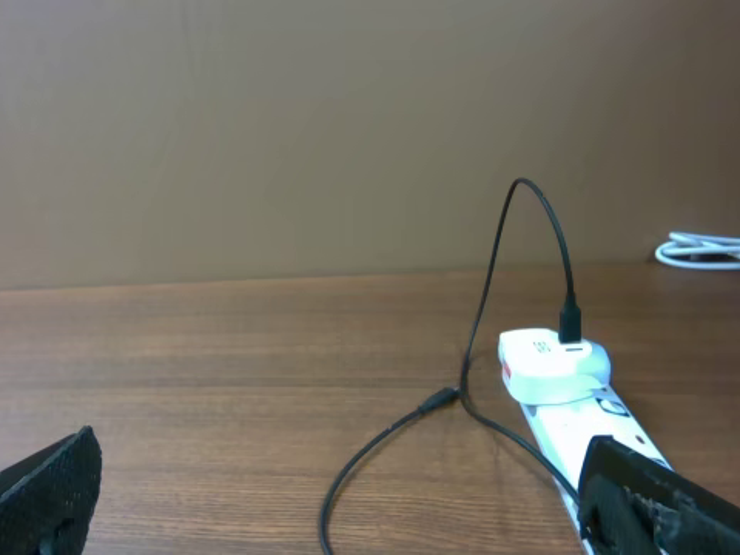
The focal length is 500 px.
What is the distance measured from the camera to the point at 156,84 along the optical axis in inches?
21.76

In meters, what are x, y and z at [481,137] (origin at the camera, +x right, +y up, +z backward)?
(0.124, 0.156, -0.565)

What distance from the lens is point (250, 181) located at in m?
0.597

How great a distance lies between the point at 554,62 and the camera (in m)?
0.530

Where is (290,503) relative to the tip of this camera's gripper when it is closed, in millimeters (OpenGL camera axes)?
(-45, -111, -224)

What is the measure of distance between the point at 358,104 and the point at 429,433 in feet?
1.192

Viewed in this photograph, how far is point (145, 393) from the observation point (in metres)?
0.436

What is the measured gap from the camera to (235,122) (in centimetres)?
56.8

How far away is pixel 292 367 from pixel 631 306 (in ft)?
1.128

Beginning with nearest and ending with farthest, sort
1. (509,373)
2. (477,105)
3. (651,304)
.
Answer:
1. (509,373)
2. (651,304)
3. (477,105)

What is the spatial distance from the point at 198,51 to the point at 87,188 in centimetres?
22.9

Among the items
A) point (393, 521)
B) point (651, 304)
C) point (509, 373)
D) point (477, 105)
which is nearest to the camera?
point (393, 521)

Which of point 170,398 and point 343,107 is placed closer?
point 170,398

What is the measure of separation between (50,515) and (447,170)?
54.9 cm

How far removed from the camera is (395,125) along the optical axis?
56.3 centimetres

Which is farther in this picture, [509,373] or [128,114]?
[128,114]

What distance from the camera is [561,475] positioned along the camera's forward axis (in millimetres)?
313

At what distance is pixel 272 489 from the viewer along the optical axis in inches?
13.00

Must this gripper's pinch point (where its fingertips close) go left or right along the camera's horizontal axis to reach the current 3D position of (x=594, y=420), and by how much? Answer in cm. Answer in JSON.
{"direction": "right", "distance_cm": 15.2}

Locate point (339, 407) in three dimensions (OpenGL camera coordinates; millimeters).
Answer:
(-25, -105, -402)

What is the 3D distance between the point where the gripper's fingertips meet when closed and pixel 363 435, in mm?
290

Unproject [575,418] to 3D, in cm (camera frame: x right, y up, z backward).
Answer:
(13.5, -9.3, -33.6)

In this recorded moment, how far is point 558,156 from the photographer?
1.873 feet

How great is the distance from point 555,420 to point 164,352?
0.369 meters

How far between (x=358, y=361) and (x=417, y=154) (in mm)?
254

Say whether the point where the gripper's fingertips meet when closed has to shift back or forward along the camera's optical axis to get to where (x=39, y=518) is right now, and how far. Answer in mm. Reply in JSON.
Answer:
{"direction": "back", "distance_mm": 21}

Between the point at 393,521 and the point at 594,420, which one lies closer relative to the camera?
the point at 393,521
